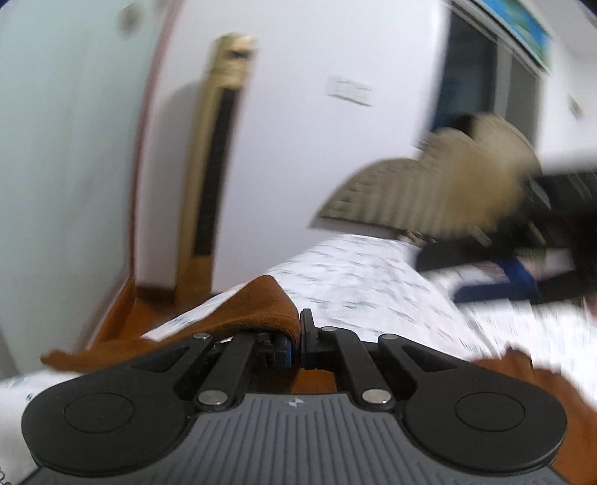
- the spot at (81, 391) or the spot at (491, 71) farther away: the spot at (491, 71)
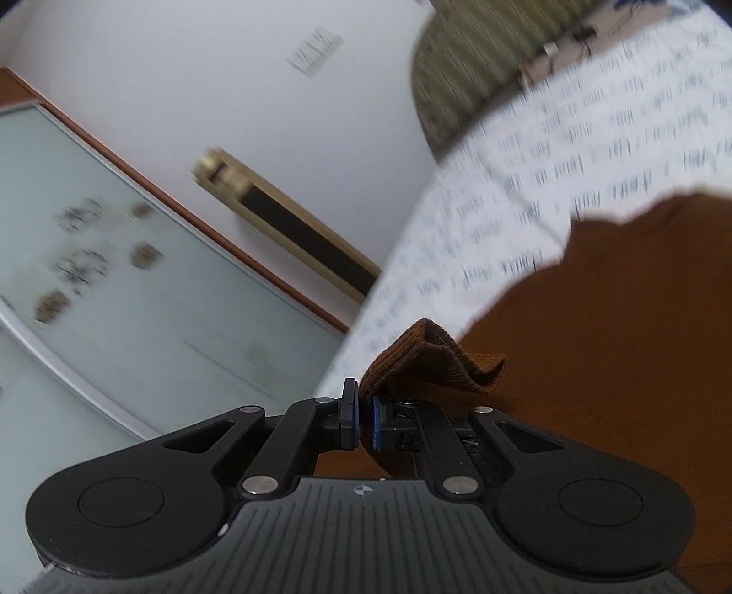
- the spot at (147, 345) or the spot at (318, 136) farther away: the spot at (318, 136)
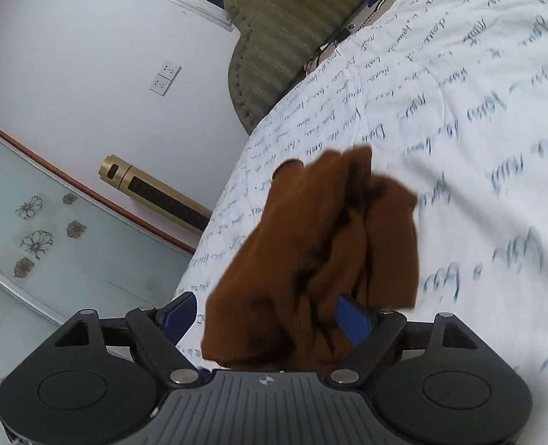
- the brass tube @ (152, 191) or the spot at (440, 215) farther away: the brass tube @ (152, 191)
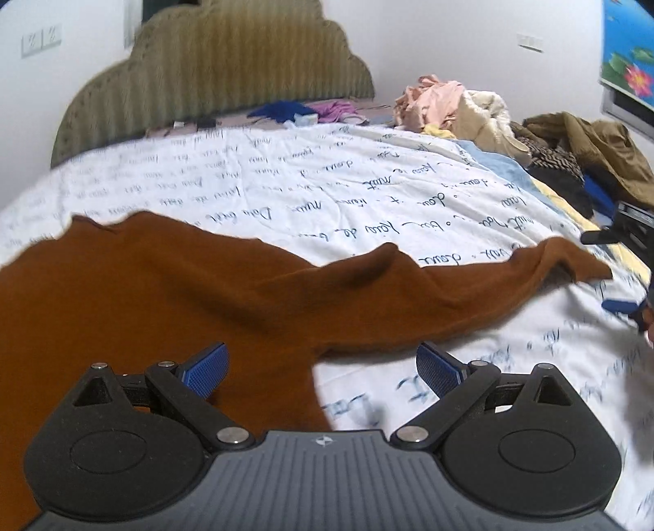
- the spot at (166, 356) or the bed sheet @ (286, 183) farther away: the bed sheet @ (286, 183)
